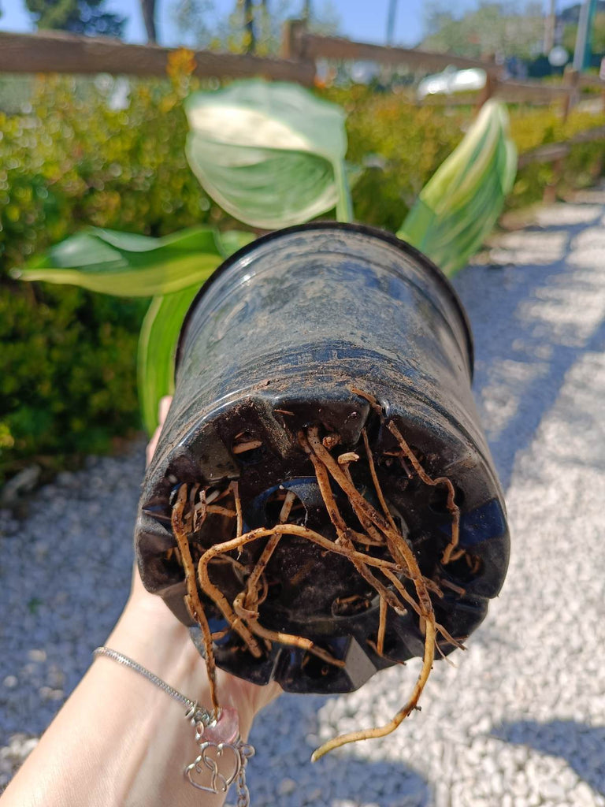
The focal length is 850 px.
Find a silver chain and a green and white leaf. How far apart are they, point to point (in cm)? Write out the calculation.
Silver chain: at (159, 682), depth ≈ 40.2 cm
Green and white leaf: at (133, 261), depth ≈ 55.1 cm
Offset across the image ≈ 22.8 cm
Depth offset = 55.1 - 40.2 = 14.9 cm
Straight-line distance = √(offset across the image² + depth offset²) = √(22.8² + 14.9²) = 27.2 cm
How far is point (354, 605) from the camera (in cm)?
32.9
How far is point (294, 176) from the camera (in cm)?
58.1
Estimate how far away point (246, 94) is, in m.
0.605
